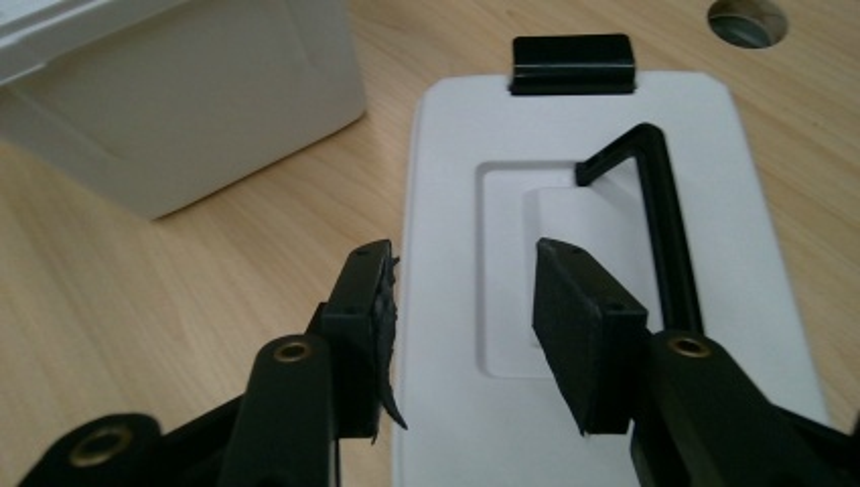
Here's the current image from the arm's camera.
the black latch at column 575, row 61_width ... 3.1 centimetres.
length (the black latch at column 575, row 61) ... 6.3 centimetres.
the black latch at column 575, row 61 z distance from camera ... 23.3 centimetres.
